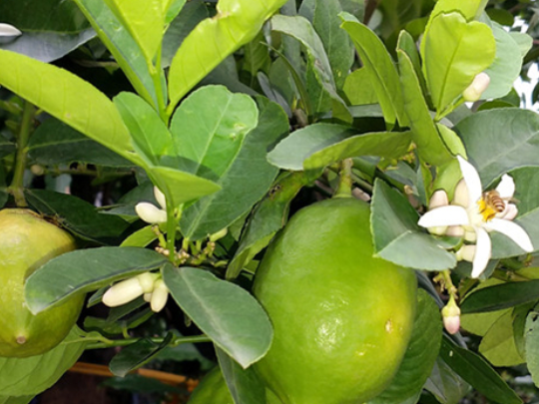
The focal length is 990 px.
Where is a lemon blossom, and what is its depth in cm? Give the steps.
Position in the image: (478, 217)
Edge pixels: (457, 157), (526, 251)
Size in the image = √((526 - 457)² + (251 - 157)²) = 117 px
Actual size ≈ 4.5 cm
Distance from the camera = focal length × actual size / size in the image = 990 × 4.5 / 117 = 38.1 cm
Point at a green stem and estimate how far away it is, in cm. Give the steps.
Position in the image: (22, 155)
Edge pixels: (16, 204), (28, 102)
Size in the image = √((28 - 16)² + (204 - 102)²) = 103 px
Actual size ≈ 5.2 cm
Distance from the camera = focal length × actual size / size in the image = 990 × 5.2 / 103 = 50.0 cm
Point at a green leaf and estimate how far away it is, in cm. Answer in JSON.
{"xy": [55, 94], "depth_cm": 35.2}
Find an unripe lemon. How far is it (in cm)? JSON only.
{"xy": [330, 313], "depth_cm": 39.0}
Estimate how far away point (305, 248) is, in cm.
40.7
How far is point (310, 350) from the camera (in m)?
0.392
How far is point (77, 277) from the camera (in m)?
0.368
